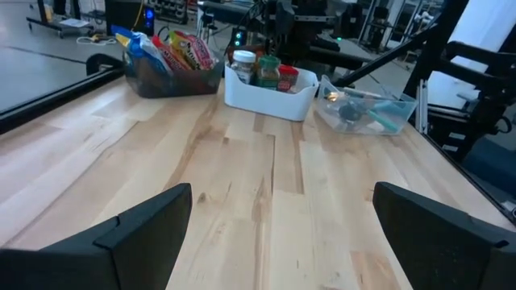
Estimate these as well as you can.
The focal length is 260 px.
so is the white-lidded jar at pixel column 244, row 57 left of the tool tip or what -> Yes.
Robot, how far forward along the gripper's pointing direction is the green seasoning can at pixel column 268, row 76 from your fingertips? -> 44.5cm.
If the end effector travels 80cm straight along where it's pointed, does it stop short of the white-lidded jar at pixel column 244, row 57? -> No.
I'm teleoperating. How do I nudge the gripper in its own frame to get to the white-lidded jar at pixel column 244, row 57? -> 4.2cm left / 4.7cm up / 44.0cm forward.
